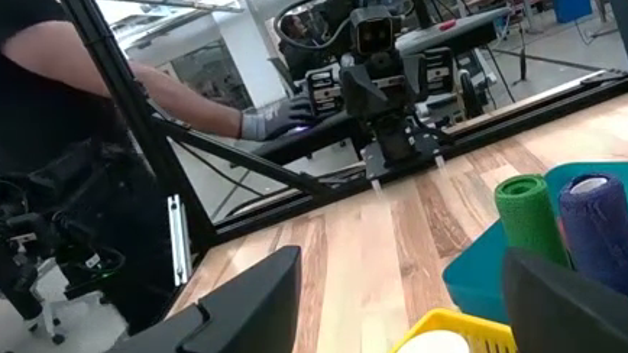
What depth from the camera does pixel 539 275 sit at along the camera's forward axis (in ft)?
0.276

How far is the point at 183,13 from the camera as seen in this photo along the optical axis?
4.391 metres

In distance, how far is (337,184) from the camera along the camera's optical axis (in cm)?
78.0

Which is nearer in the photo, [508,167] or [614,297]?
[614,297]

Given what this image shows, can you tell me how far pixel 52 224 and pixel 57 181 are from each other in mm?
73

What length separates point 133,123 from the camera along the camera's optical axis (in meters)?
0.760

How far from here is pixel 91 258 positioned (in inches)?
34.91

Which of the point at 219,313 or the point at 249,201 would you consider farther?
the point at 249,201

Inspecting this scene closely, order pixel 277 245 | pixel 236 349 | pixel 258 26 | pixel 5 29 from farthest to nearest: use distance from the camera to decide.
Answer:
pixel 258 26 → pixel 5 29 → pixel 277 245 → pixel 236 349

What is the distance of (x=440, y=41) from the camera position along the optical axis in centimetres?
116.8

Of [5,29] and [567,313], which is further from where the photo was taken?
[5,29]

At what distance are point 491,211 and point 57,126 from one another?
2.527 ft

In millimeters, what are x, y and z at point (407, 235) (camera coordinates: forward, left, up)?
(562, -114, -71)

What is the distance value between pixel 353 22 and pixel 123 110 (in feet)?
1.299

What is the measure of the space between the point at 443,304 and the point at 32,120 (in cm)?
79.9

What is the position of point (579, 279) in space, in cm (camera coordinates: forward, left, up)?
(8.1, -4.8, -1.9)

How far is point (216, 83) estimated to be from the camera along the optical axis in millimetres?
4519

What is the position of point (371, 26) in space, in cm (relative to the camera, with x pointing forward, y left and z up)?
(56.4, -7.0, 18.0)

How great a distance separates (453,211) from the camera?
0.563 m

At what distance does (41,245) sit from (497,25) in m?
1.160

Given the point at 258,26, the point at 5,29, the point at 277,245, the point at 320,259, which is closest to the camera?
the point at 320,259

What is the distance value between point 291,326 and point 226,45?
4.613 metres

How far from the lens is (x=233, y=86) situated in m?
4.531
